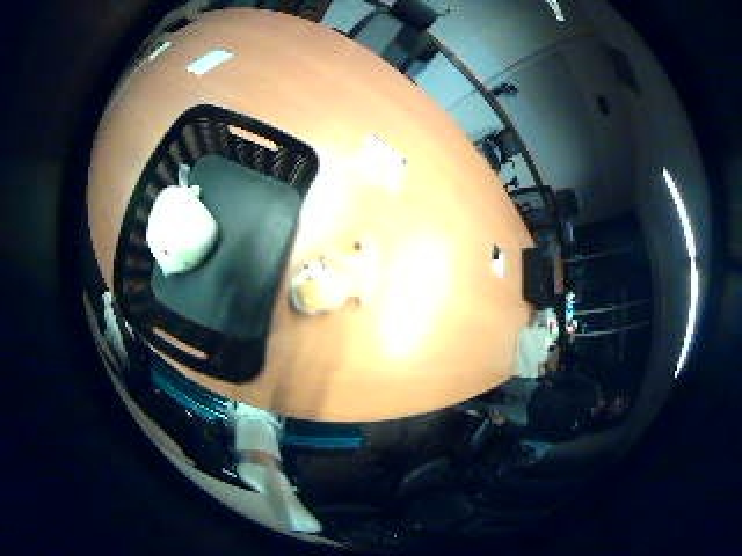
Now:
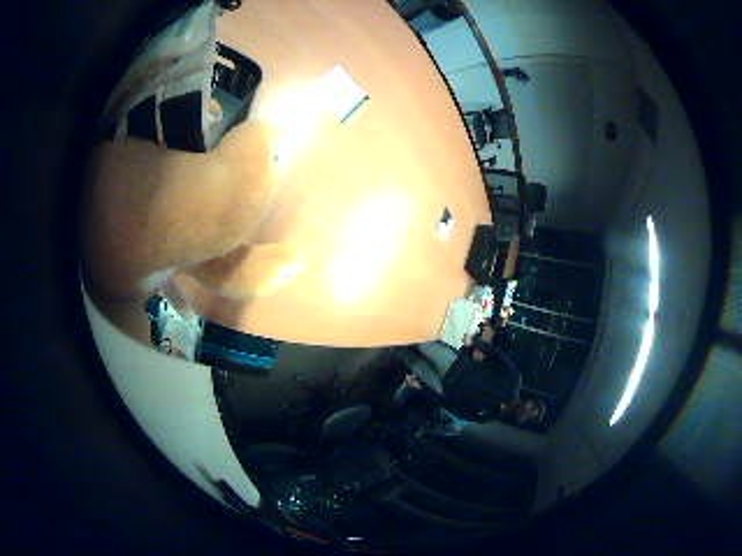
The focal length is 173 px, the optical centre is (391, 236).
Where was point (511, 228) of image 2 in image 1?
[551, 241]
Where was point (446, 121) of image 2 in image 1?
[469, 161]
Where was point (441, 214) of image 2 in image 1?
[491, 251]
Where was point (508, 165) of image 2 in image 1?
[529, 180]
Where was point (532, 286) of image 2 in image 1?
[585, 290]
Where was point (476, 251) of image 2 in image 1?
[530, 277]
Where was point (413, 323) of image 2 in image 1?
[489, 368]
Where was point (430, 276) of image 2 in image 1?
[496, 317]
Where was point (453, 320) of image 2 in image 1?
[524, 353]
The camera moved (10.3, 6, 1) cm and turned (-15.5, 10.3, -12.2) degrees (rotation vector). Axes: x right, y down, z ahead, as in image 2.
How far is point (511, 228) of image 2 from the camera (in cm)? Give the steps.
Same point in image 1: (551, 241)
Lens distortion: too large to triangulate
Depth ≈ 288.1 cm
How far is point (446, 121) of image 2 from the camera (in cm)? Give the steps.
Same point in image 1: (469, 161)
Lens distortion: too large to triangulate
Depth ≈ 84.5 cm
